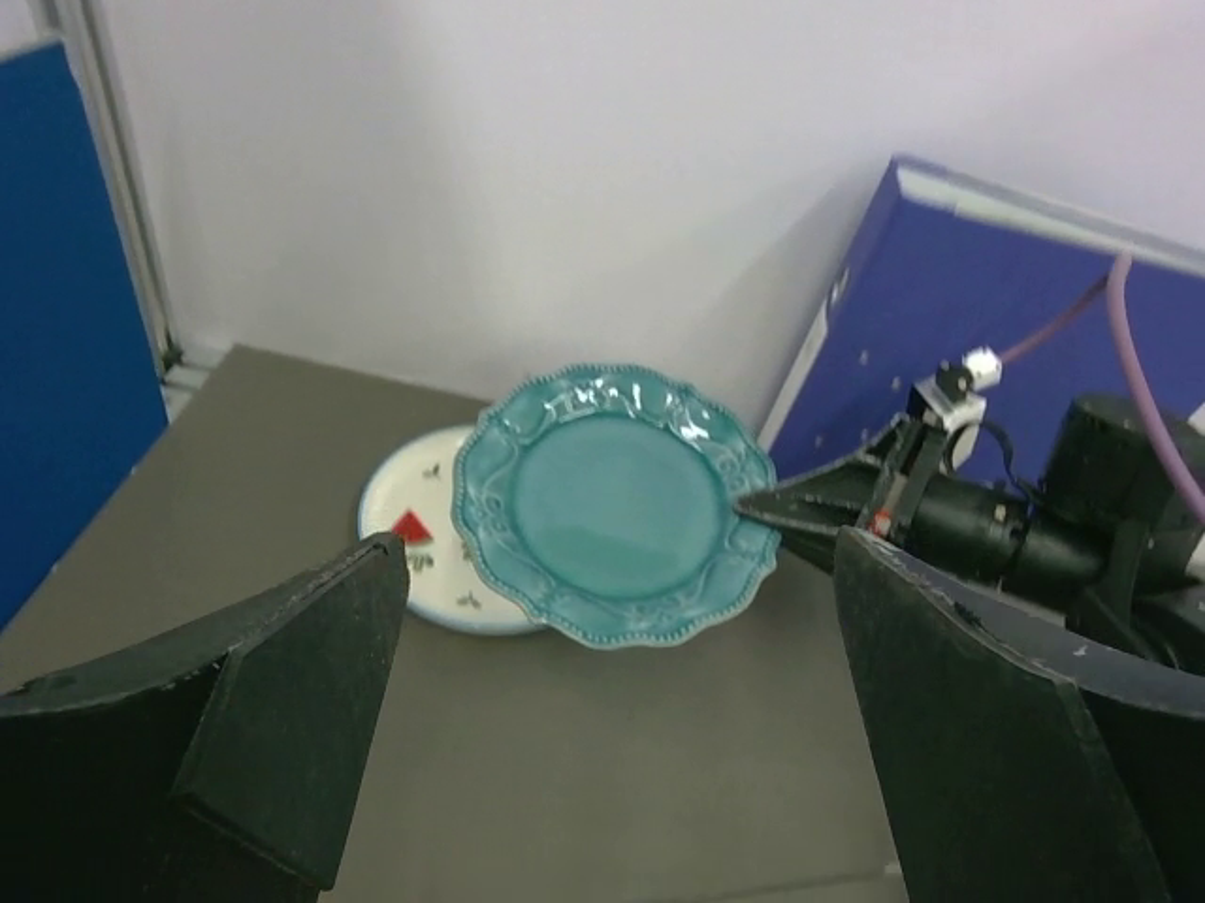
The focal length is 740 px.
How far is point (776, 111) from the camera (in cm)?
50.7
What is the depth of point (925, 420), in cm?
45.1
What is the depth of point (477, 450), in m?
0.457
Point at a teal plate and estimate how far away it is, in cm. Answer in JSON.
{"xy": [599, 478], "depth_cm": 47.6}
